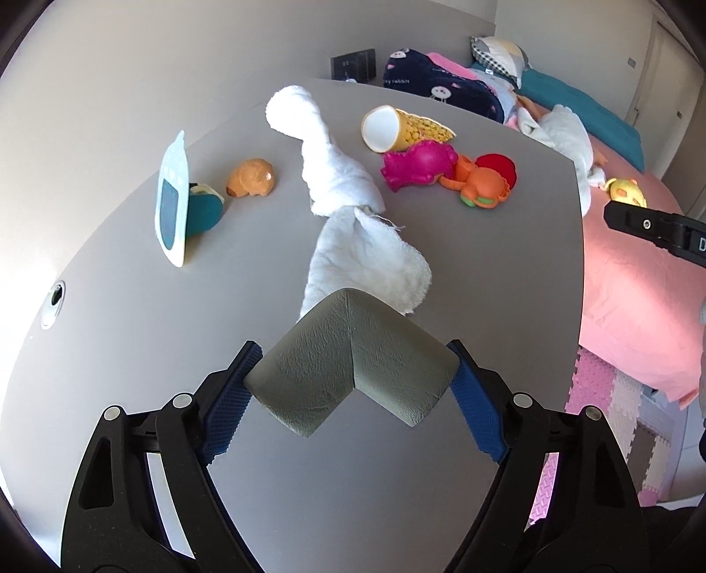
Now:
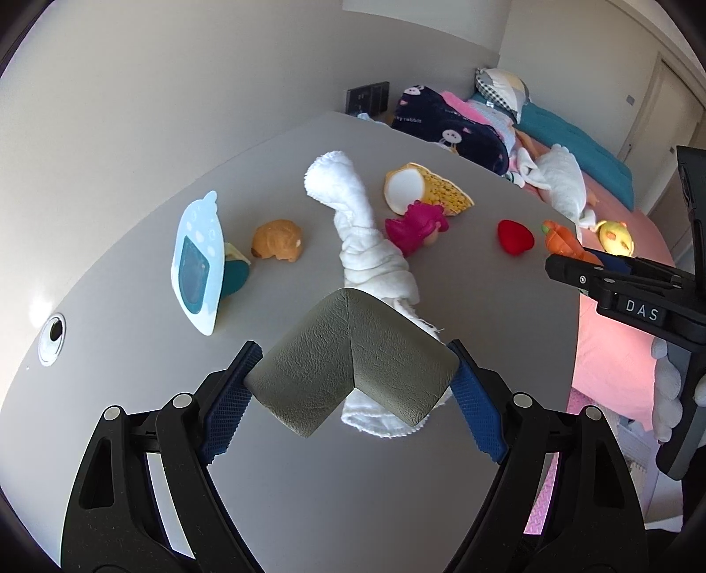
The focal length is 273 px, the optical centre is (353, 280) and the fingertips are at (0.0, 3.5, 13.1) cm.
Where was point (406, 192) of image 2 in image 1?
[383, 131]
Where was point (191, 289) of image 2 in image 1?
[168, 226]
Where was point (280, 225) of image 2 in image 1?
[251, 162]
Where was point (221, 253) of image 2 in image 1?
[186, 180]
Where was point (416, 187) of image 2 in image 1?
[393, 125]
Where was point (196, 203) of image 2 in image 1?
[171, 147]
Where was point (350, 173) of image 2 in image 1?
[308, 100]
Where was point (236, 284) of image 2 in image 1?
[210, 221]
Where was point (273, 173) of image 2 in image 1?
[252, 125]
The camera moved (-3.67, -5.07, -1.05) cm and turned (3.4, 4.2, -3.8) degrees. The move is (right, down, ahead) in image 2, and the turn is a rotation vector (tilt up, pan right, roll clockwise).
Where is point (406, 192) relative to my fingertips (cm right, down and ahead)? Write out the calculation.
Match in image 1: (383, 131)
Lens distortion: too large to triangulate
Depth ≈ 26.5 cm
Right of the camera ≈ 5.4 cm
Down from the camera ≈ -9.0 cm
From the fingertips = (right, down, depth) - fingertips = (5.4, -9.0, 26.5) - (0.0, 3.5, 13.1) = (5.4, -12.5, 13.4) cm
Between the fingers? no
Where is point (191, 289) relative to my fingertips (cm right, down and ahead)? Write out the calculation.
Match in image 1: (168, 226)
Lens distortion: too large to triangulate
Depth ≈ 18.3 cm
Right of the camera ≈ -12.5 cm
Down from the camera ≈ 0.7 cm
From the fingertips = (right, down, depth) - fingertips = (-12.5, 0.7, 18.3) - (0.0, 3.5, 13.1) = (-12.5, -2.8, 5.2) cm
Between the fingers? no
